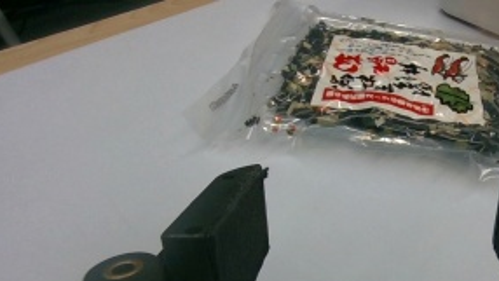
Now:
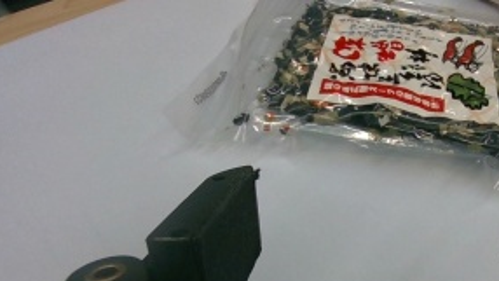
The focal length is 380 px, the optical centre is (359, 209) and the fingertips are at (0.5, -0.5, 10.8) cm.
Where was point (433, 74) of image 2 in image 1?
[423, 84]
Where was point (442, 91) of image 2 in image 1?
[431, 98]
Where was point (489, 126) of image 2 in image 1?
[473, 126]
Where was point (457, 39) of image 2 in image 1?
[445, 55]
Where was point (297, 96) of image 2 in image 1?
[302, 103]
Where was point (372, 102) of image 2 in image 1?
[369, 106]
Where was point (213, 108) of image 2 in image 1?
[226, 113]
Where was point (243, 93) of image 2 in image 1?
[253, 100]
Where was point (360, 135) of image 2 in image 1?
[358, 134]
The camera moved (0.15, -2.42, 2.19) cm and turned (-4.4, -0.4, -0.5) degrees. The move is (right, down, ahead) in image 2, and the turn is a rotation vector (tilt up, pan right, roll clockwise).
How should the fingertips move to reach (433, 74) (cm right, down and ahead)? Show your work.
Match in image 1: (423, 84)
Lens distortion: small
With the camera's turn undone = (423, 84) rotated by (4.4, 0.4, 0.5) degrees = (429, 51)
Shift in y = 51 - 74 = -23 px
Pixels from centre = 51 - 209 = -158 px
Depth = (focal length * move down - pixels from centre * move ahead) / shift = (380 * (-2.42) - (-158) * 2.19) / (-23) = (-919.6 - (-346.02)) / (-23) = -573.58 / (-23) = 24.9 cm
Right of the camera = (x - centre x) * depth / focal length = (433 - 359) * 24.9 / 380 = 4.8 cm
Down from the camera = (y - centre y) * depth / focal length = (74 - 209) * 24.9 / 380 = -8.8 cm
From the fingertips = (right, down, depth) - fingertips = (4.8, -8.8, 24.9) - (0.5, -0.5, 10.8) = (4.3, -8.3, 14.1) cm
Between the fingers? no
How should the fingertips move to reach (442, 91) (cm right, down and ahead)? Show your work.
Match in image 1: (431, 98)
Lens distortion: small
With the camera's turn undone = (431, 98) rotated by (4.4, 0.4, 0.5) degrees = (437, 66)
Shift in y = 66 - 91 = -25 px
Pixels from centre = 66 - 209 = -143 px
Depth = (focal length * move down - pixels from centre * move ahead) / shift = (380 * (-2.42) - (-143) * 2.19) / (-25) = (-919.6 - (-313.17)) / (-25) = -606.43 / (-25) = 24.3 cm
Right of the camera = (x - centre x) * depth / focal length = (442 - 359) * 24.3 / 380 = 5.3 cm
Down from the camera = (y - centre y) * depth / focal length = (91 - 209) * 24.3 / 380 = -7.5 cm
From the fingertips = (right, down, depth) - fingertips = (5.3, -7.5, 24.3) - (0.5, -0.5, 10.8) = (4.8, -7.0, 13.5) cm
Between the fingers? no
